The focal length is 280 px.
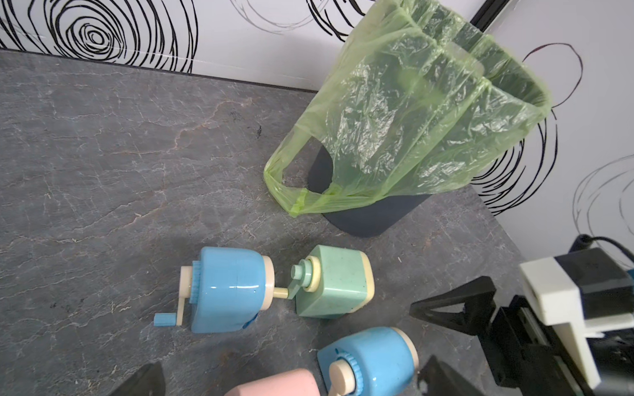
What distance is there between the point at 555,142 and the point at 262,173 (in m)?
0.600

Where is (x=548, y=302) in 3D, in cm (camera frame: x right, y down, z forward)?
(14.5, 6.2, 18.7)

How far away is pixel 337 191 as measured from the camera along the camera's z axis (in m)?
0.319

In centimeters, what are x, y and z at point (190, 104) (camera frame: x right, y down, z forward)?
(-20.5, -14.1, 44.3)

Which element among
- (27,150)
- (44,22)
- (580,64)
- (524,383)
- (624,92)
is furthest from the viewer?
(580,64)

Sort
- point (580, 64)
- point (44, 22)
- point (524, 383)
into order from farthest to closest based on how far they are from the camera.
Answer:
point (580, 64) → point (44, 22) → point (524, 383)

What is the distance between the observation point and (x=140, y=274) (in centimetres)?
27.1

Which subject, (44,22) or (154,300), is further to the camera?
(44,22)

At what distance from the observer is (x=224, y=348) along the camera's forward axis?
26.7 centimetres

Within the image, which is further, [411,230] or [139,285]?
[411,230]

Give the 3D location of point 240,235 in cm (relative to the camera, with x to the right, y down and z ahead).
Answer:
(-9.9, 4.6, 34.8)

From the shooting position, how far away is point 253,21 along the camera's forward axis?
50.8 centimetres

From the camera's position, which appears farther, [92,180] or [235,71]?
[235,71]

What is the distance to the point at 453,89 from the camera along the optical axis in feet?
0.833

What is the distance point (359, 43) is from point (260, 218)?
22.4 cm

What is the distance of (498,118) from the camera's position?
264mm

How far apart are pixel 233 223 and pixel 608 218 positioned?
0.670m

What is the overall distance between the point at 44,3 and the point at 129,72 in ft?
0.386

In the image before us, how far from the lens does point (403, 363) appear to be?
0.833 feet

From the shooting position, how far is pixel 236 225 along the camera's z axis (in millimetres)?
355

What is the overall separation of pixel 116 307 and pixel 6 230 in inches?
4.94

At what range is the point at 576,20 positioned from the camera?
1.950 feet

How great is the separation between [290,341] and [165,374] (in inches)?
5.00
